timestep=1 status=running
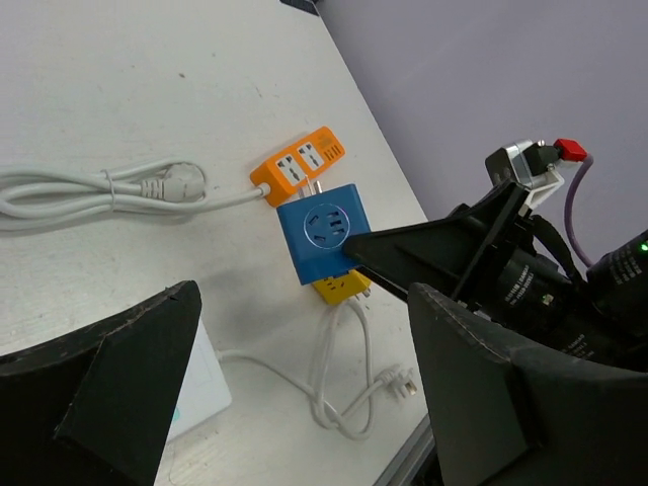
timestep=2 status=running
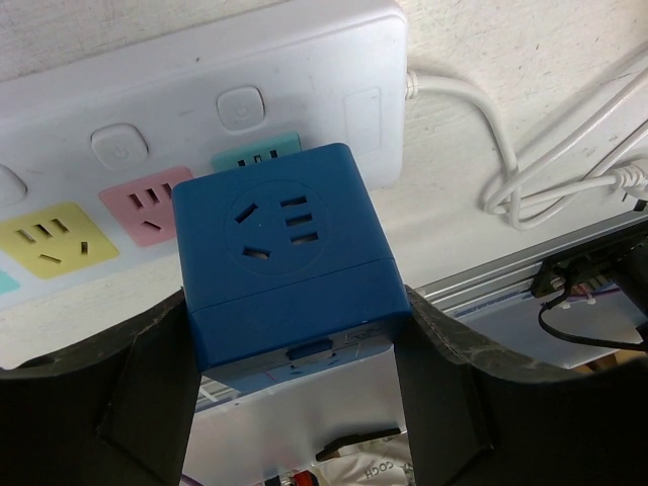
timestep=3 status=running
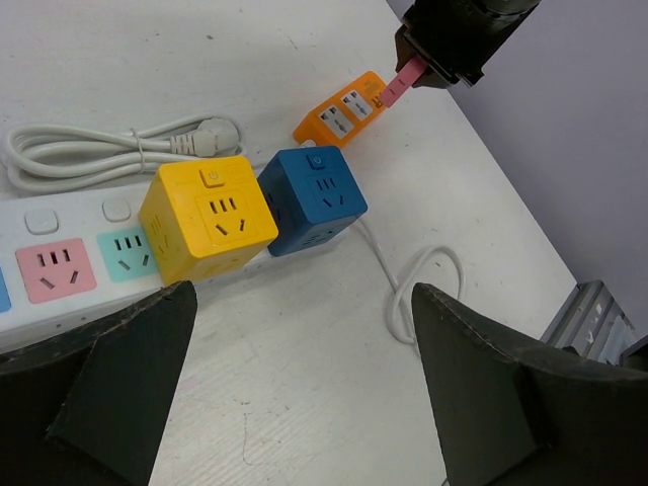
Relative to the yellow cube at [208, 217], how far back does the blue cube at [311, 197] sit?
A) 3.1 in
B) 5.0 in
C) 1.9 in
C
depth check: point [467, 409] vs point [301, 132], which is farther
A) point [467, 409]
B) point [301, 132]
B
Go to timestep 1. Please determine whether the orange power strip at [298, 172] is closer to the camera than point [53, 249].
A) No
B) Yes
A
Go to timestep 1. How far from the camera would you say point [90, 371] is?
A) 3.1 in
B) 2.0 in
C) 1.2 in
A
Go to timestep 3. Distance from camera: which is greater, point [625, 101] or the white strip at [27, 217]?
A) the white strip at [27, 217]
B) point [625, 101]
B
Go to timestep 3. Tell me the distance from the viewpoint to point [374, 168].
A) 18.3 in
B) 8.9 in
A
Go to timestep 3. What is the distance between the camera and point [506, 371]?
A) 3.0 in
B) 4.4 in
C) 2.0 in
A
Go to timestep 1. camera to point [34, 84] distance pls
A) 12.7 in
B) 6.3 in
A
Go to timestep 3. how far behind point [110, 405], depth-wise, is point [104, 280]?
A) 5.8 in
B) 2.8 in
A
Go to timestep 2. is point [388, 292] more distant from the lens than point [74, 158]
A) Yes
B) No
B
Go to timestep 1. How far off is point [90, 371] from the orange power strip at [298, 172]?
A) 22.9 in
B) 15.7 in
B
